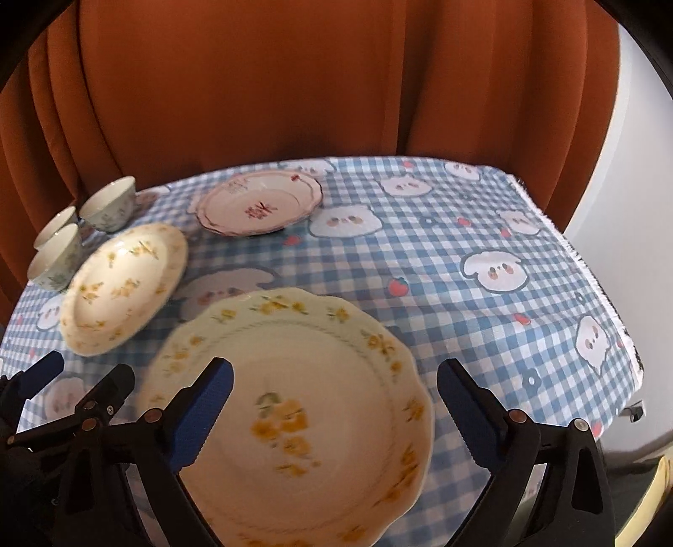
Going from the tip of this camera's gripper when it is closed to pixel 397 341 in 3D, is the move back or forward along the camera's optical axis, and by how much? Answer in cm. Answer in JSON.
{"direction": "forward", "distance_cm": 5.8}

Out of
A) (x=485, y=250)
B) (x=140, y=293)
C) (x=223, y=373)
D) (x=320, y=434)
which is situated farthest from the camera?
(x=485, y=250)

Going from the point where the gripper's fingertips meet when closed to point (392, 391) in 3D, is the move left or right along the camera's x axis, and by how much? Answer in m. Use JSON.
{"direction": "right", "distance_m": 0.041}

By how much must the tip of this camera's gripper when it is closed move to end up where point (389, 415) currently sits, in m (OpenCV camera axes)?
(0.038, 0.055, 0.039)

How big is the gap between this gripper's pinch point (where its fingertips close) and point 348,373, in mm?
72

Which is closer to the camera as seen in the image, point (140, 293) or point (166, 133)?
point (140, 293)

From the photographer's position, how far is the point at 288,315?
0.705 feet

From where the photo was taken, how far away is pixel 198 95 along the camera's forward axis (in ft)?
1.05

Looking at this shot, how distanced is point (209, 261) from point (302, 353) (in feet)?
0.57

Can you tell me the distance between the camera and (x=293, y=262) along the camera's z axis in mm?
291

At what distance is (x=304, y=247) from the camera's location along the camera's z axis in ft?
1.01

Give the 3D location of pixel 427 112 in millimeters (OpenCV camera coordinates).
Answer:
(190, -360, 418)

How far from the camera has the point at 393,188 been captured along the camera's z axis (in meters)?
0.42

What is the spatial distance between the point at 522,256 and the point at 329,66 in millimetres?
448

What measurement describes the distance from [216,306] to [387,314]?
0.513 ft

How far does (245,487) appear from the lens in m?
0.14

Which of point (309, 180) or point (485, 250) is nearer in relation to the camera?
point (485, 250)

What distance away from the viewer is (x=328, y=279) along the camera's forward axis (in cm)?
27.4

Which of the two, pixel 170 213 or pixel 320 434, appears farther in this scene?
pixel 170 213

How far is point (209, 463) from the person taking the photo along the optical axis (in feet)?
0.47

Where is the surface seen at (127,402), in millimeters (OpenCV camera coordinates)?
(-195, 107, 168)

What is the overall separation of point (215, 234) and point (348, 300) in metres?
0.21

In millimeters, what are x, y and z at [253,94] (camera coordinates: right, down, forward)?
(-147, -349, 352)

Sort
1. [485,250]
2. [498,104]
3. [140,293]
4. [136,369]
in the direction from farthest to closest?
[498,104] > [485,250] > [140,293] > [136,369]

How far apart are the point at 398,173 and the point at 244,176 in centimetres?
28.6

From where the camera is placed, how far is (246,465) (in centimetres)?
14.8

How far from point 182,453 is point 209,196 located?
358 millimetres
